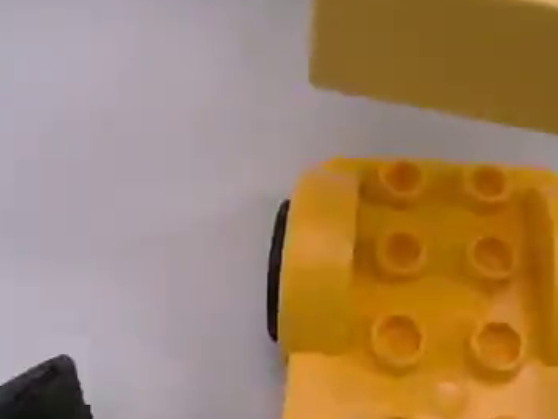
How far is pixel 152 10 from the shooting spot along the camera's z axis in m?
0.19

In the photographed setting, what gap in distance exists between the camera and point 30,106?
6.66 inches

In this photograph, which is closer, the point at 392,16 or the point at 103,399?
the point at 392,16

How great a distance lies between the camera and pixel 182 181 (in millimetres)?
151

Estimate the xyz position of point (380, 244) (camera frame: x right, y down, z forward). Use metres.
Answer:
(0.018, 0.006, 0.107)

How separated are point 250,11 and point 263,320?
0.324 ft

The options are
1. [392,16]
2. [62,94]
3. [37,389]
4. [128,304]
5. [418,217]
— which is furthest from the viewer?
[62,94]

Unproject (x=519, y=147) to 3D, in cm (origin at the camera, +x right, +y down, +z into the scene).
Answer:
(6.0, -1.5, 14.8)

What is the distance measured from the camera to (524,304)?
3.98 inches

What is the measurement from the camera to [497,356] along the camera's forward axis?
0.316ft

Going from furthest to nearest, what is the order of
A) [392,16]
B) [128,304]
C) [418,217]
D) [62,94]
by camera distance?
[62,94], [128,304], [418,217], [392,16]

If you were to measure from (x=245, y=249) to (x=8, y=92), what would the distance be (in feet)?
0.27

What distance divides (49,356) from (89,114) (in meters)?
0.06

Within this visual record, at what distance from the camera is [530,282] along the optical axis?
0.10 m

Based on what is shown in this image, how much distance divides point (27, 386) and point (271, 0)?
0.14 meters

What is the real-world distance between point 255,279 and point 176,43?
80 mm

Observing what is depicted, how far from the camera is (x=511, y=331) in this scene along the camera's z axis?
97mm

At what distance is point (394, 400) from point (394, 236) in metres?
0.03

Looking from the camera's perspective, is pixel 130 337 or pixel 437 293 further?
pixel 130 337

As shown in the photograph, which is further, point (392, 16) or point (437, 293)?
point (437, 293)

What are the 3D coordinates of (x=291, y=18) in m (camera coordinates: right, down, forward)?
(0.004, -0.057, 0.182)

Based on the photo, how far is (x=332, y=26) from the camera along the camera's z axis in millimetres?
64

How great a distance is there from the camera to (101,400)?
0.408 ft
